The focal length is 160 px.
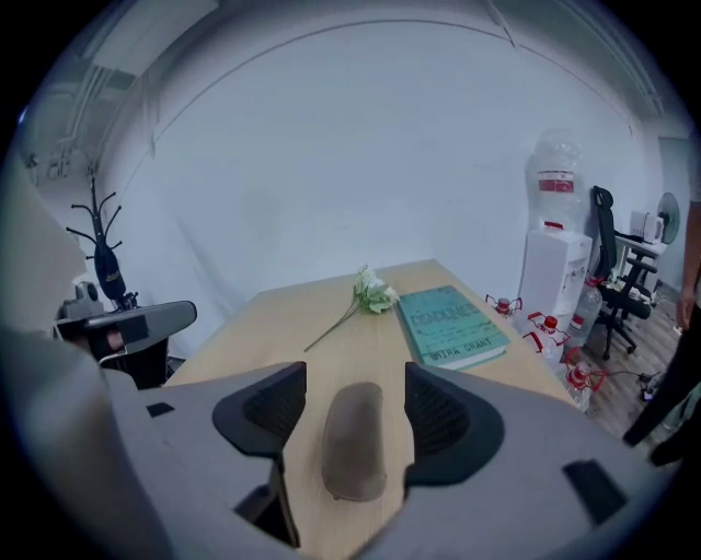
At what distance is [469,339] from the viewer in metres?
0.289

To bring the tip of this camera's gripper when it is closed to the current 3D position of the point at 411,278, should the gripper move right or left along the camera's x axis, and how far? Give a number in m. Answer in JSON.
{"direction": "right", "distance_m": 0.255}

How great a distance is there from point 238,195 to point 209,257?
514 millimetres

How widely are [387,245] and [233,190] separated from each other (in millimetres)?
941

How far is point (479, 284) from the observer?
888 millimetres

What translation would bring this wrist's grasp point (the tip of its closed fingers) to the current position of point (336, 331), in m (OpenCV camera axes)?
(-0.039, 0.094, 0.351)

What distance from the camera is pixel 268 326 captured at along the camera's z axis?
1.878 ft

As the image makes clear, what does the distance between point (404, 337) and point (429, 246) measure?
0.611 metres

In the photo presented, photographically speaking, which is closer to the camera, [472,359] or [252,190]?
[472,359]

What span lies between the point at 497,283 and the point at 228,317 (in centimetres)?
198.3

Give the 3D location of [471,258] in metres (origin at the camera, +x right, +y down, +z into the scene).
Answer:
(0.678, -0.122, 0.832)

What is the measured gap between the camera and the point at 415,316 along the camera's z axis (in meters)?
0.395

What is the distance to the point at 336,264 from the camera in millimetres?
895

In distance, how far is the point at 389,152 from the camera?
671 millimetres

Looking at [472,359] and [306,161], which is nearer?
[472,359]

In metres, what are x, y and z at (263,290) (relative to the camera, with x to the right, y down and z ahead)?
(-0.585, 0.069, 1.010)

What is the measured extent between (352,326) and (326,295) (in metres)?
0.271

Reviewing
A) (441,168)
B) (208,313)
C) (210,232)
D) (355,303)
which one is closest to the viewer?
(355,303)

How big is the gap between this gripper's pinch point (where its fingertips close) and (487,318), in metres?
0.387

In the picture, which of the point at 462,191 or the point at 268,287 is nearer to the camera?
the point at 462,191

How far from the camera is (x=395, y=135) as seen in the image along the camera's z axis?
24.96 inches

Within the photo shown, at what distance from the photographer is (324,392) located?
286mm

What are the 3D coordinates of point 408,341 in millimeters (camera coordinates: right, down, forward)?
(129, 146, 368)

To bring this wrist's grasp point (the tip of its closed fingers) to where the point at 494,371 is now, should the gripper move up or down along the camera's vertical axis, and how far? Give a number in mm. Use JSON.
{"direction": "down", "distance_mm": 126}

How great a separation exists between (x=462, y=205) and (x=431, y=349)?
2.626 ft

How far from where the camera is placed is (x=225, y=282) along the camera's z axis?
3.365 feet

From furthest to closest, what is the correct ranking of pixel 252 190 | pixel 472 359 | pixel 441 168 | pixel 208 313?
1. pixel 208 313
2. pixel 252 190
3. pixel 441 168
4. pixel 472 359
